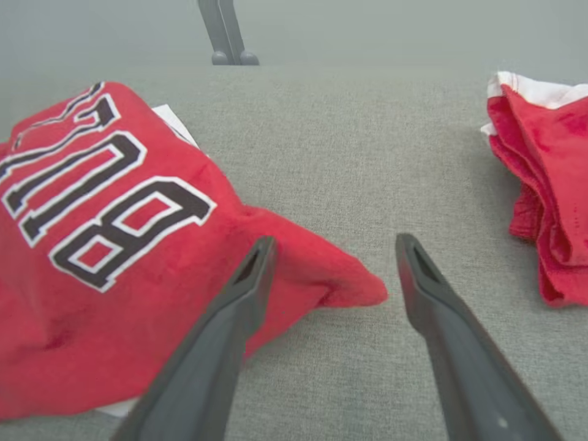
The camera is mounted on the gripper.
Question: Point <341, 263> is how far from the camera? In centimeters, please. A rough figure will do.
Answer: 12

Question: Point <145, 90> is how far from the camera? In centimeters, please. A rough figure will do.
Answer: 37

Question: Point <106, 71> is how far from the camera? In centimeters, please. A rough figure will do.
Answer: 42

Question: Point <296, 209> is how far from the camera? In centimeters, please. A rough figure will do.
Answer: 23

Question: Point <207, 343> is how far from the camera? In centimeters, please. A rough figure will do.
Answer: 7

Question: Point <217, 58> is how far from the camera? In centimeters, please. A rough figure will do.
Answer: 72

